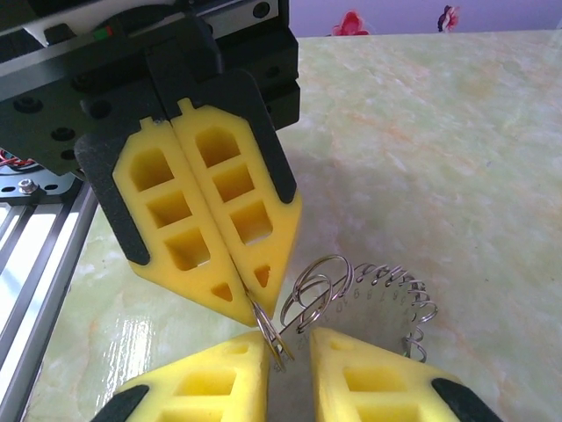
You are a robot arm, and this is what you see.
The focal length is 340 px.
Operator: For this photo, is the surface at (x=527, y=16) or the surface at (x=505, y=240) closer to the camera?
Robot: The surface at (x=505, y=240).
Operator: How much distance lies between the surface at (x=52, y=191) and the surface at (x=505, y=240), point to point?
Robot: About 0.372 meters.
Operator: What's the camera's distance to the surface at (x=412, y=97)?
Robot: About 0.405 meters.
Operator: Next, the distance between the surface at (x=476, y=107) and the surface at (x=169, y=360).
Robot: About 0.404 meters.
